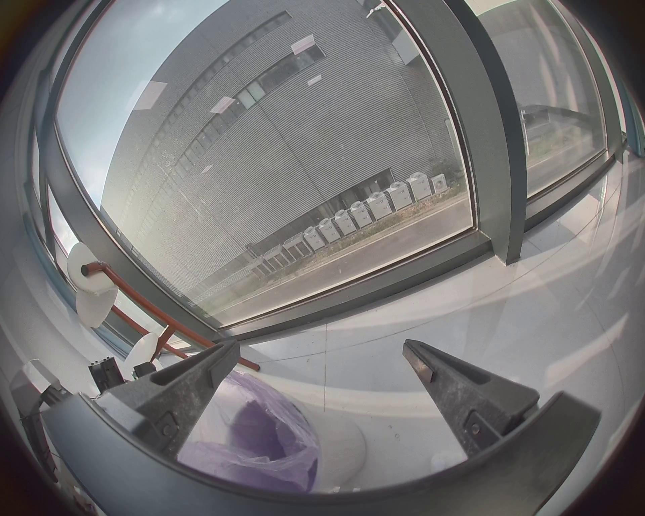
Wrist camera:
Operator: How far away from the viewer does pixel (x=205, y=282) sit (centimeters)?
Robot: approx. 68.8 centimeters
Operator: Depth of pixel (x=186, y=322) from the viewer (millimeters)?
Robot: approx. 795 millimeters
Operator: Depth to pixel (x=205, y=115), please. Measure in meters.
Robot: approx. 0.325 meters
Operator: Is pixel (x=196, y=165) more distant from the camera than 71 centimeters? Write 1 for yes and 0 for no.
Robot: 0
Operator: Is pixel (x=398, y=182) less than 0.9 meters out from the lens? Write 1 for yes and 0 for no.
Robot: 1
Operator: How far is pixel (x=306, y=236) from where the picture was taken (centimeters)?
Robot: approx. 54.3 centimeters
